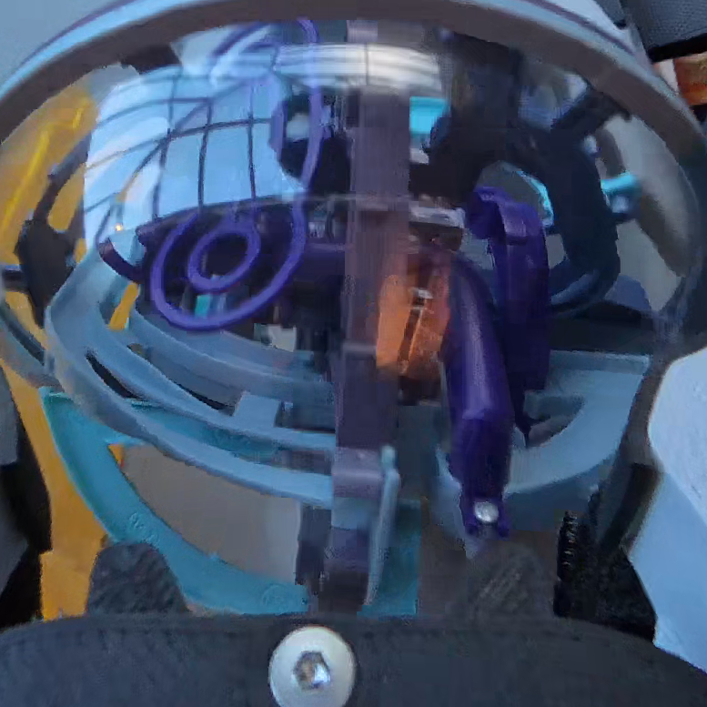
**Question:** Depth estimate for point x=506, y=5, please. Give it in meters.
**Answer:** 0.097 meters.

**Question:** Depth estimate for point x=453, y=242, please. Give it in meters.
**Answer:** 0.116 meters.

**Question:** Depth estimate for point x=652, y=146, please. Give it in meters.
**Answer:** 0.112 meters.

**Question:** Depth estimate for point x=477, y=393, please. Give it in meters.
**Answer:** 0.118 meters.

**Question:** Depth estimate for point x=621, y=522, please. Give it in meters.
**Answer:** 0.082 meters.

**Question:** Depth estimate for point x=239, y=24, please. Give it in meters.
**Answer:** 0.099 meters.

